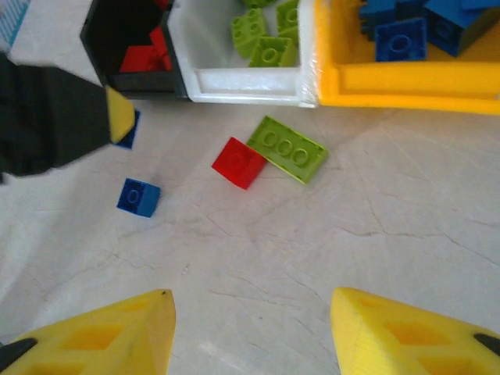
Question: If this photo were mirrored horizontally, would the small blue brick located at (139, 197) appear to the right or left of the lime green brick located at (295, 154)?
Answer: Right.

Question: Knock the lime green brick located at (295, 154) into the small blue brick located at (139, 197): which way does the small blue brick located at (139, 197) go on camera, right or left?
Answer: Left.

